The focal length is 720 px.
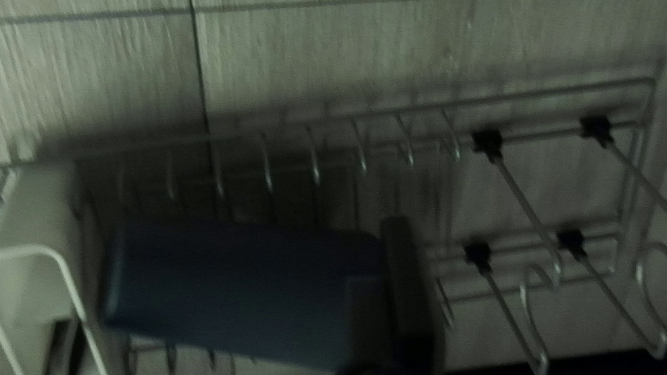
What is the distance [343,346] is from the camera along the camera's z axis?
1.326 ft

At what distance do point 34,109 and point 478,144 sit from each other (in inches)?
10.45

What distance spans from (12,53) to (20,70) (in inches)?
0.41

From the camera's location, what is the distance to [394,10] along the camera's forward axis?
41.3 centimetres

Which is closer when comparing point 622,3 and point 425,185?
point 622,3

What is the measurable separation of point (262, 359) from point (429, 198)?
0.519 ft

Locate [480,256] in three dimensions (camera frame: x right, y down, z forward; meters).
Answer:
(0.104, 0.049, 0.514)

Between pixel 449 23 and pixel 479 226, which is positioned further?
pixel 479 226

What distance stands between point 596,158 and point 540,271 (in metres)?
0.10

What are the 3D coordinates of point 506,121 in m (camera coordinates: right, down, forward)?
(0.109, -0.041, 0.463)

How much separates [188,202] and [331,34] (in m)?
0.14

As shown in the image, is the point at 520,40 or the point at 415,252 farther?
the point at 520,40

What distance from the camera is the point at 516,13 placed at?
425 millimetres

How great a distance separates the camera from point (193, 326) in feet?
1.24

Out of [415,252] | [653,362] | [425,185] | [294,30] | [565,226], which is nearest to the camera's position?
[415,252]

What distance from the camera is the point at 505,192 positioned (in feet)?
1.62

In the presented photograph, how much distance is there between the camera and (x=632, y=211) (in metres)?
0.52

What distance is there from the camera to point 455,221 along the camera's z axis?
0.50 metres

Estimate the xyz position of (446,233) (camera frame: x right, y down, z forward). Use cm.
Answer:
(7.8, 3.2, 50.4)

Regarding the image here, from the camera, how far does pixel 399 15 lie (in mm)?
415

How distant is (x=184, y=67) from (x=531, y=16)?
0.20 meters

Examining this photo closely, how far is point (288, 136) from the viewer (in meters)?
0.45

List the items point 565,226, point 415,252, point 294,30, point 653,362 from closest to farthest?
point 415,252, point 294,30, point 565,226, point 653,362
